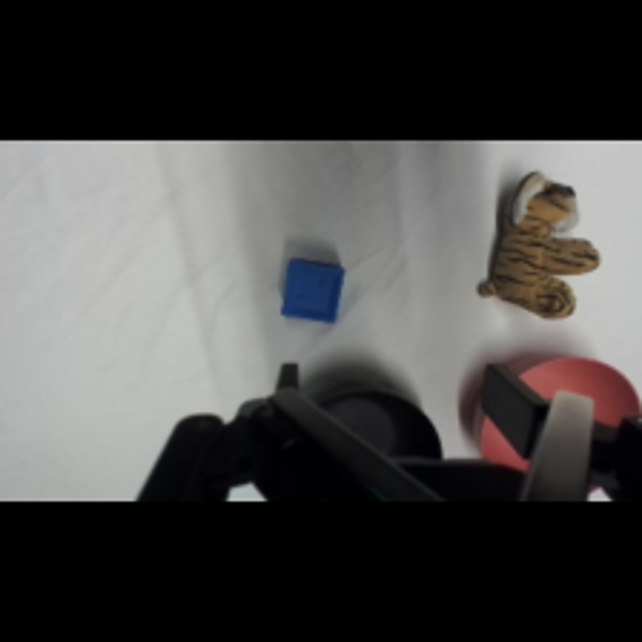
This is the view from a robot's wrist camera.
Does the blue cube measure less than 30 millimetres from side to side? Write 1 for yes and 0 for no.
Answer: 0
Range to the tiger toy (mm)? A rough figure will do.
Answer: 339 millimetres.
